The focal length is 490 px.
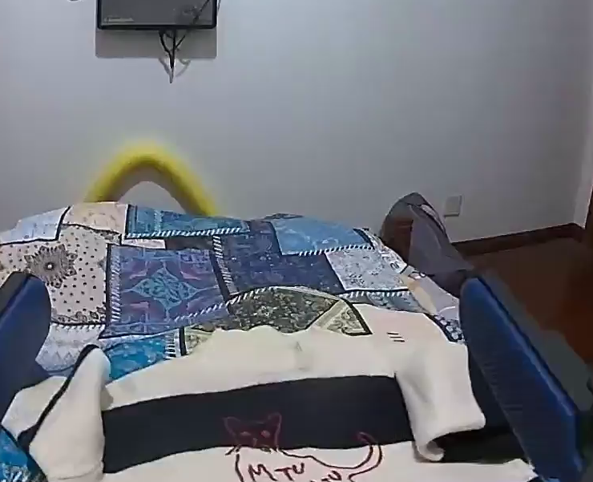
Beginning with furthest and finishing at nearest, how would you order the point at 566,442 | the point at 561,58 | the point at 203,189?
the point at 561,58 → the point at 203,189 → the point at 566,442

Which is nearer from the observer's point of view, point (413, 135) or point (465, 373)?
point (465, 373)

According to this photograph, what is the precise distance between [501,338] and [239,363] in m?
0.46

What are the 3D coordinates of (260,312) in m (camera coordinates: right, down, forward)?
(-0.049, 0.100, 0.678)

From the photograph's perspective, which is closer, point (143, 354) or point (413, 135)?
point (143, 354)

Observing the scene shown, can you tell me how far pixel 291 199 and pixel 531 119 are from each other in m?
1.18

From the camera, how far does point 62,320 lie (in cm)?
71.3

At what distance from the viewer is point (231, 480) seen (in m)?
0.38

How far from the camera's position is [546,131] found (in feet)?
6.80

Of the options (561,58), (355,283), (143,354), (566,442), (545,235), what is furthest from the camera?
(545,235)

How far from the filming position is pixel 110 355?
1.989 feet

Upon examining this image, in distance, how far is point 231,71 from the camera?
1.59 metres

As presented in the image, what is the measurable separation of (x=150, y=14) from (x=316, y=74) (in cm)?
62.6

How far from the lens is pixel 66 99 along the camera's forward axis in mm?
1478

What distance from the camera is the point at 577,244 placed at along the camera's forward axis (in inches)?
88.90

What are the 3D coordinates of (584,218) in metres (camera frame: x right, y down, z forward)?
(1.504, -0.044, 2.267)

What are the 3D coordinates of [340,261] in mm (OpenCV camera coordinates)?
(83, 40, 934)

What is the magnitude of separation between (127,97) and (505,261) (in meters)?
1.73

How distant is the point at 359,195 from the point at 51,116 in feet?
3.87

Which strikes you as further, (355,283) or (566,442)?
(355,283)

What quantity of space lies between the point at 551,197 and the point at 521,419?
8.150 ft

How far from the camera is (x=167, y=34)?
1.49m

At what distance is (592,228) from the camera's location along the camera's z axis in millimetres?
2202
